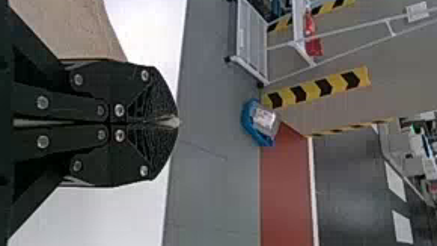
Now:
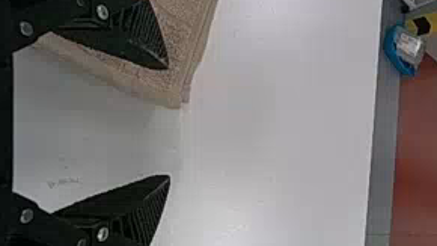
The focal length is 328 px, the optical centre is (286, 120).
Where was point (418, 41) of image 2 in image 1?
[272, 114]
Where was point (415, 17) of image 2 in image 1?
[269, 92]
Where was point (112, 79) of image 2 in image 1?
out of view
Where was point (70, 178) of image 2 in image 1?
out of view
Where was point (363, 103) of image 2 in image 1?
[148, 237]
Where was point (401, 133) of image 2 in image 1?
[265, 202]
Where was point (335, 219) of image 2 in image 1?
out of view
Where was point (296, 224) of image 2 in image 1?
out of view
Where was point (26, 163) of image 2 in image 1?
out of view
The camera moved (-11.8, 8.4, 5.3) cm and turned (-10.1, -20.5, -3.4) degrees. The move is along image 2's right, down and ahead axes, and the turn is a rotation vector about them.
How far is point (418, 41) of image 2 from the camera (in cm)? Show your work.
In image 1: (272, 114)
Lens distortion: small
Without the rotation = (272, 114) rotated by (10.1, 20.5, 3.4) degrees = (396, 56)
Disparity in x = 396 − 418 = -22 px
Pixels from centre = 396 − 286 = 110 px
Depth = (focal length × move right − pixels from centre × move ahead) ÷ disparity = (328 × (-11.8) − 110 × 5.3) ÷ (-22) = (-3870.4 − 583) ÷ (-22) = -4453.4 ÷ (-22) = 202.4 cm
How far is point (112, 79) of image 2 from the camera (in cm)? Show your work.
In image 1: out of view, so can't triangulate
Depth ≈ 21.1 cm
